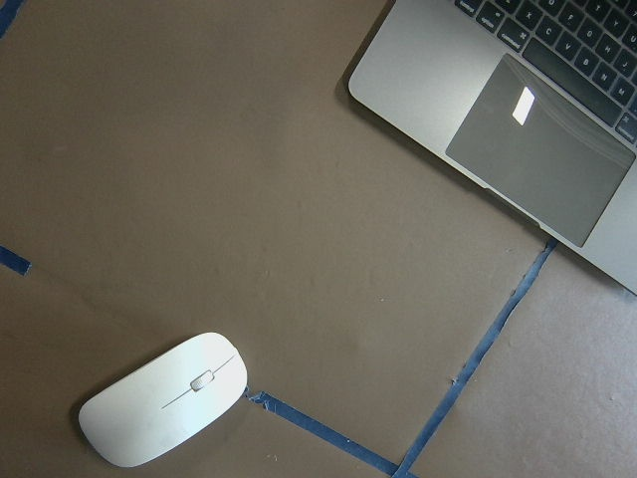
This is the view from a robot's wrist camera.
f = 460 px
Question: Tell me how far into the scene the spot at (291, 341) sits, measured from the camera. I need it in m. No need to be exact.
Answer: 0.33 m

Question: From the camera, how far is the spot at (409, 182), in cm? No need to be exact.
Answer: 33 cm

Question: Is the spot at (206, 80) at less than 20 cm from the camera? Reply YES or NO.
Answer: NO

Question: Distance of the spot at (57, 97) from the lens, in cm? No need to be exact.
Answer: 29 cm

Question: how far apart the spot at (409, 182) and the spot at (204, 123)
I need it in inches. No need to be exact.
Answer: 6 in

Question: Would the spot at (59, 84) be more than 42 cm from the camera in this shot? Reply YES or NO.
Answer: NO

